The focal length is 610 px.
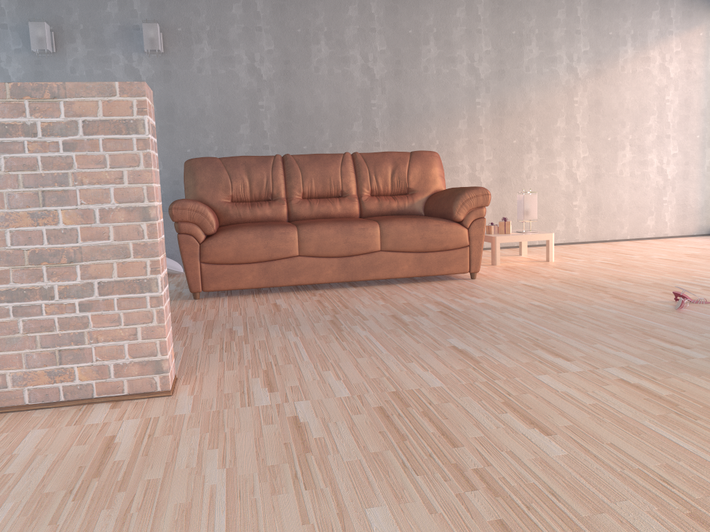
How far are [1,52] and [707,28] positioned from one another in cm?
679

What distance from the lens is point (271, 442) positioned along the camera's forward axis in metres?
1.70

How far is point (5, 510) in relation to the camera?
1.39 m

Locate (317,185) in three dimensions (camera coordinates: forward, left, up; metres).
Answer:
(4.75, 0.29, 0.62)

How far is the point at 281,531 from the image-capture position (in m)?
1.26

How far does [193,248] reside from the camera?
3938 mm

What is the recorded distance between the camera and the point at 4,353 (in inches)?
78.9

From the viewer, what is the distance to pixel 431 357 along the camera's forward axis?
246 centimetres

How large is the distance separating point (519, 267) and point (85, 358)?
3.58m

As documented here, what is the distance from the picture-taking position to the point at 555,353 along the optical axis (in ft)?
8.03

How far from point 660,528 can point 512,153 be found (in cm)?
529

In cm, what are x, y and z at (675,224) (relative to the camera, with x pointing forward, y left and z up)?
(662, -345, 45)

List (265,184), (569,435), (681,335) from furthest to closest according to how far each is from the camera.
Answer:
(265,184) → (681,335) → (569,435)

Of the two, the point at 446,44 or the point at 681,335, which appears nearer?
the point at 681,335

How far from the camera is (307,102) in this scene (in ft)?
18.7

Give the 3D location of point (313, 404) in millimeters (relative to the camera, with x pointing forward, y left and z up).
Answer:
(1981, 133, -448)

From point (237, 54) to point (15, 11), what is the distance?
6.00 feet

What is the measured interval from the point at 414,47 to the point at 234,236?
116 inches

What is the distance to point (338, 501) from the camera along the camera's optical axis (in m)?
1.37

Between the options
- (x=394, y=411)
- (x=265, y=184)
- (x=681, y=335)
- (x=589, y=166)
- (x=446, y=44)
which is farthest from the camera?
(x=589, y=166)

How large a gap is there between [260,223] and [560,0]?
3940 mm

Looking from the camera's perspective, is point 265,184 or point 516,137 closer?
point 265,184

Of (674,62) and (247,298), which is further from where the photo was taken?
(674,62)
